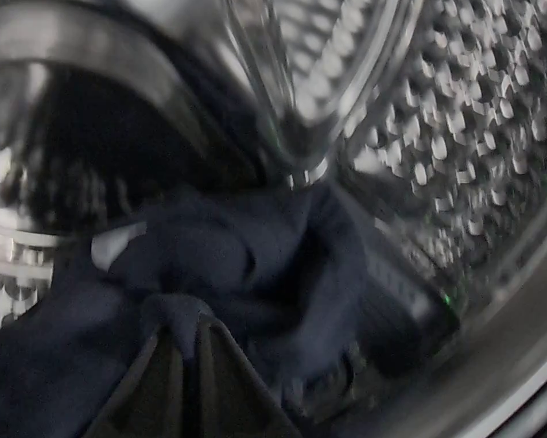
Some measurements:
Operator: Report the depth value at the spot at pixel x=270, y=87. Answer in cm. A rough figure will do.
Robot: Approximately 20 cm.
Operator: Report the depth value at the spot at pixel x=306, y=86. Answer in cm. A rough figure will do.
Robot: Approximately 23 cm.
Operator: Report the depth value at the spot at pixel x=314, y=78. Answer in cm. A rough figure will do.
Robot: Approximately 23 cm.
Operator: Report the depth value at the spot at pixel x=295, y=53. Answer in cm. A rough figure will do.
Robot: Approximately 20 cm.
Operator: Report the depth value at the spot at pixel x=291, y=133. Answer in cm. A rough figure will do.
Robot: Approximately 24 cm.
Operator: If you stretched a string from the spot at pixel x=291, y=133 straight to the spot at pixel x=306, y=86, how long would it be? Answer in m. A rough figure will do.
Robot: Approximately 0.04 m.
